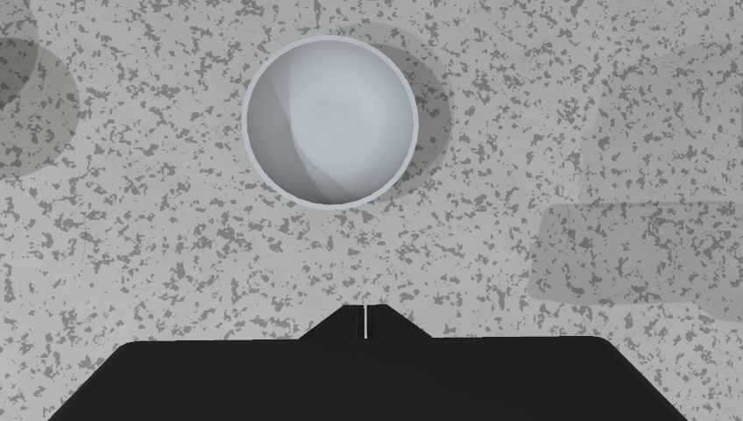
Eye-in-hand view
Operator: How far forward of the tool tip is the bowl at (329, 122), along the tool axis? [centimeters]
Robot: About 16.1 centimeters.
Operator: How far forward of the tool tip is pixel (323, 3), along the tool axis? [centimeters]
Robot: About 18.6 centimeters.
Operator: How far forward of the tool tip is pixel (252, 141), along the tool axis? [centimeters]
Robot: About 13.2 centimeters.
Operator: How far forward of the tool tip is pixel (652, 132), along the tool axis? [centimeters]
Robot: About 17.8 centimeters.
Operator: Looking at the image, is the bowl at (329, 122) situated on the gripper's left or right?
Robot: Left, as far as I can tell.
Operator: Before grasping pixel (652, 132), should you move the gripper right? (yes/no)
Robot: yes
